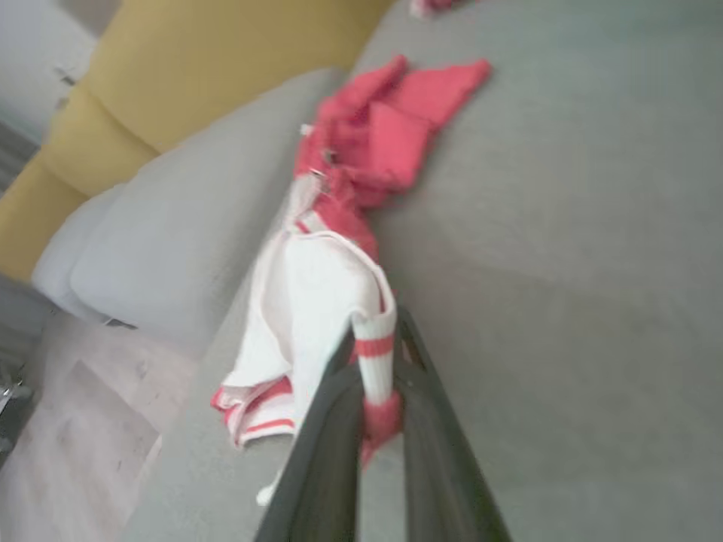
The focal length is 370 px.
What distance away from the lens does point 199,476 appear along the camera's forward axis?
0.262 meters

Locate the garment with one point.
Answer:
(319,293)

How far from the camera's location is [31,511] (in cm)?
131.2

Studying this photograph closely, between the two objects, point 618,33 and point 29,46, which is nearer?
point 618,33

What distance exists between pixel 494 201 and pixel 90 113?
1674 millimetres

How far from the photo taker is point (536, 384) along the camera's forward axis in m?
0.152

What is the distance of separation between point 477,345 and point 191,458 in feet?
0.788

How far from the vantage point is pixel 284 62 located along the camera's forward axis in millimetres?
823

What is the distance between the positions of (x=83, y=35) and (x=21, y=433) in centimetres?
192.4

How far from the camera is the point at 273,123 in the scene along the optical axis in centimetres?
67.0

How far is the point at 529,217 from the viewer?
0.197 m

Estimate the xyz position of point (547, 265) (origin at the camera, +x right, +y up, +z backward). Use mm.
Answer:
(92, 3, -177)

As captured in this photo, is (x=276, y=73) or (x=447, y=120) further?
(x=276, y=73)

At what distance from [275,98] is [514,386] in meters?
0.745

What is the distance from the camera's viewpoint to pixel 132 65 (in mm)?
1059

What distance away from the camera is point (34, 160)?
7.012 ft

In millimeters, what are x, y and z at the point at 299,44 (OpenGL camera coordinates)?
(-127, 463, -769)
